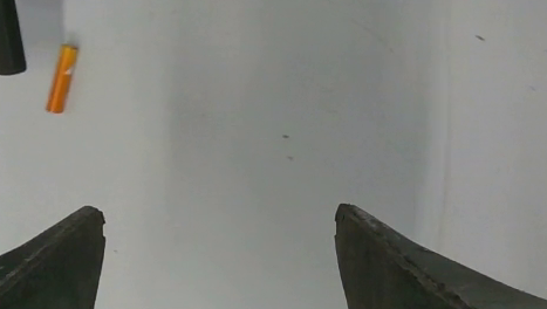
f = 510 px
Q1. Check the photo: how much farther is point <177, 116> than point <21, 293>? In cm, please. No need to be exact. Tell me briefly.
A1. Estimated 20 centimetres.

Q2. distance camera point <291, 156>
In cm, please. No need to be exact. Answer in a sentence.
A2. The depth is 26 centimetres.

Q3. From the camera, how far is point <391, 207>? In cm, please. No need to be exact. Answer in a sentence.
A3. It's roughly 24 centimetres from the lens.

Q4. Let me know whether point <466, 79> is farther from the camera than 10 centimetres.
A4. yes

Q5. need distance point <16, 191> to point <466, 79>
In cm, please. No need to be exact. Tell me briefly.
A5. Approximately 28 centimetres.

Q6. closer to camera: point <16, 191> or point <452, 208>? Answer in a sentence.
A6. It's point <452, 208>.

